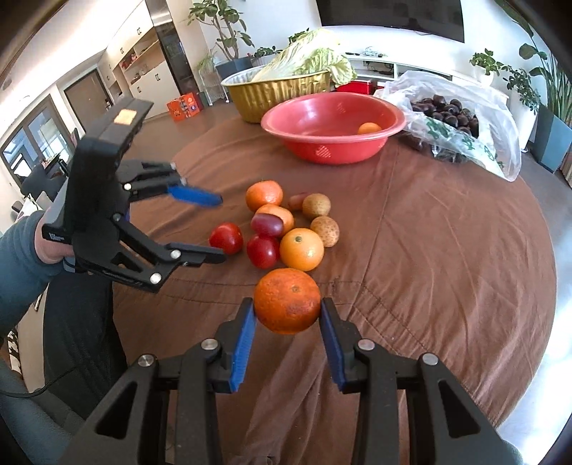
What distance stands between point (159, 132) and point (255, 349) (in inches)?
127.08

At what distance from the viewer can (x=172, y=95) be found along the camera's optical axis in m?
2.51

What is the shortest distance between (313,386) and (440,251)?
0.16 meters

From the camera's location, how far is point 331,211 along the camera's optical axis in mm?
217

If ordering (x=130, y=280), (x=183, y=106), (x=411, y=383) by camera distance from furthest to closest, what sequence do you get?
1. (x=183, y=106)
2. (x=130, y=280)
3. (x=411, y=383)

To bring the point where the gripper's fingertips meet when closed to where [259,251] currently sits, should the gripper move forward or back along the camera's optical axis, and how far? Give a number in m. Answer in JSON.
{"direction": "forward", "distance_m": 0.045}

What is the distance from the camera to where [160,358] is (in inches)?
6.13

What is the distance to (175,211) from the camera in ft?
0.90

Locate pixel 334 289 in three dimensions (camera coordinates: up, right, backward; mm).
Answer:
(-32, 37, -167)

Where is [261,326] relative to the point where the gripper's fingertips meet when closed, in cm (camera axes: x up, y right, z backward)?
(-2.4, -2.0, -3.2)

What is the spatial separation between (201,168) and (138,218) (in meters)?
0.13

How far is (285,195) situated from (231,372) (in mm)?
206

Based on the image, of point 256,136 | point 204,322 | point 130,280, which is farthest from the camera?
point 256,136

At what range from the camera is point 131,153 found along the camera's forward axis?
220.3 centimetres

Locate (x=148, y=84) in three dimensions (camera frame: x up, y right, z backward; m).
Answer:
(2.832, -2.400, -2.420)

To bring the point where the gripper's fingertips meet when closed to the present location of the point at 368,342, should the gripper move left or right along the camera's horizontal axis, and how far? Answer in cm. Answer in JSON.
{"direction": "right", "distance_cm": 3.1}

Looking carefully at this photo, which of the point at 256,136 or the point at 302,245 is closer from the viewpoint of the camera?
the point at 302,245

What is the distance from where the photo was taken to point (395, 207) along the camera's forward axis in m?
0.20

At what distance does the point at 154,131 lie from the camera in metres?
2.50

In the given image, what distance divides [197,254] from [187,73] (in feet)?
11.01

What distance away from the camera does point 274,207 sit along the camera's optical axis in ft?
0.63

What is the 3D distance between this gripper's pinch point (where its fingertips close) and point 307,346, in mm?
39

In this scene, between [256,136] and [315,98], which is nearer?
[315,98]

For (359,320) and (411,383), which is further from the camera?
(359,320)

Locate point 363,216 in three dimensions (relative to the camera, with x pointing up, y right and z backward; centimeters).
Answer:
(3.2, 7.6, -20.6)

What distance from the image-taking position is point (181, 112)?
87.33 inches

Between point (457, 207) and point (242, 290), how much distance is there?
0.24 m
